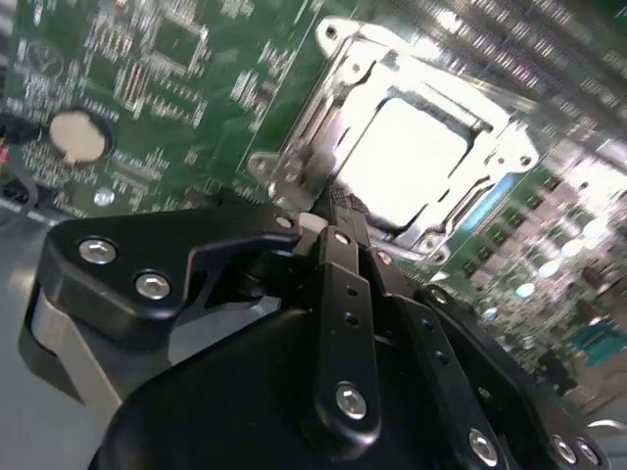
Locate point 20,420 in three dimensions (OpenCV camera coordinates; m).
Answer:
(-0.187, 0.121, 0.247)

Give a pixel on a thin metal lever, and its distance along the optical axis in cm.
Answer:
(315,128), 14.7 cm

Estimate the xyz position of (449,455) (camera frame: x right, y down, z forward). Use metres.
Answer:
(0.022, 0.036, 0.062)

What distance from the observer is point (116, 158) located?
0.158m

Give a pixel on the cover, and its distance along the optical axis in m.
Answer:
(339,59), 0.136 m

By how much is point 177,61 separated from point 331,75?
0.056 metres

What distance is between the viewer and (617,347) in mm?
202

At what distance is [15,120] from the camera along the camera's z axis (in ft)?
0.481

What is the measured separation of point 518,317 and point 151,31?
215 mm

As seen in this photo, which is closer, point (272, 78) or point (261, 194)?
point (272, 78)

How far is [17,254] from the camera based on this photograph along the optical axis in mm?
146

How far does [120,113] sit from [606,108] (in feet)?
0.612

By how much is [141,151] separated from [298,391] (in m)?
0.127

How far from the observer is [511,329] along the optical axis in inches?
8.29

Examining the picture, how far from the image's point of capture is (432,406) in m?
0.071

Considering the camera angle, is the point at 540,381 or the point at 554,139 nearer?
the point at 554,139

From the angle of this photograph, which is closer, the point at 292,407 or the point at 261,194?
the point at 292,407

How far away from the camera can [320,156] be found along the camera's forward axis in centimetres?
15.2

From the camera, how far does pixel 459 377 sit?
0.080 meters

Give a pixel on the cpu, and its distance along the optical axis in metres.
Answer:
(407, 158), 0.151 metres
